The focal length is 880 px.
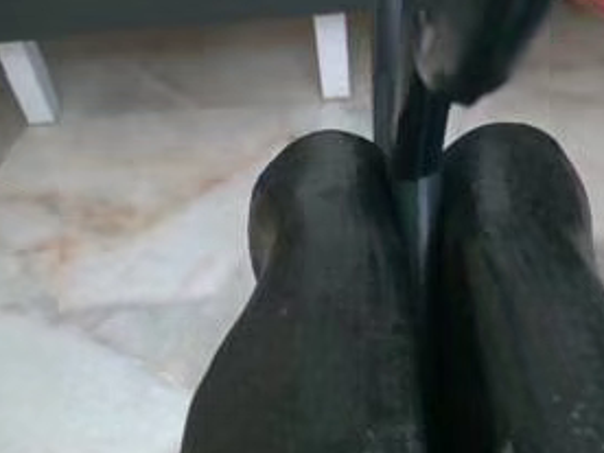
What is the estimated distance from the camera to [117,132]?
44.14 inches

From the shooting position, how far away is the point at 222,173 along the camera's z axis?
1066 mm

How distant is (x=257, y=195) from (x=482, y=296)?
0.032m

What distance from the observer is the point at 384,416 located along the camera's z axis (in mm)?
62

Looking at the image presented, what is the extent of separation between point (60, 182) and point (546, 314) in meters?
1.055

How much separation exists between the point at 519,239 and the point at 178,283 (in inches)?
35.79

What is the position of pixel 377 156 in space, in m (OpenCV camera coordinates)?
(0.008, -0.008, 0.093)

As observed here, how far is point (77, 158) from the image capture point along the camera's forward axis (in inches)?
43.22

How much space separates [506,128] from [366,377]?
44 millimetres

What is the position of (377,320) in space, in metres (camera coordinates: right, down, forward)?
(0.006, 0.007, 0.068)

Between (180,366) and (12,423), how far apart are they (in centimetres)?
16.7

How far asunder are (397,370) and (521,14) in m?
0.030

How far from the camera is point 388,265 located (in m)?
0.075

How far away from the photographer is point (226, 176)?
1.062m

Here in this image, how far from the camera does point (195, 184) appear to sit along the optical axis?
1.058 meters

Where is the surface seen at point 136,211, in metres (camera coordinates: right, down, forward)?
(-0.192, -0.019, 1.037)

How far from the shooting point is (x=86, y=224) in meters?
1.030

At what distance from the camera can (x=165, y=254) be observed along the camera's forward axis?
99.4 cm
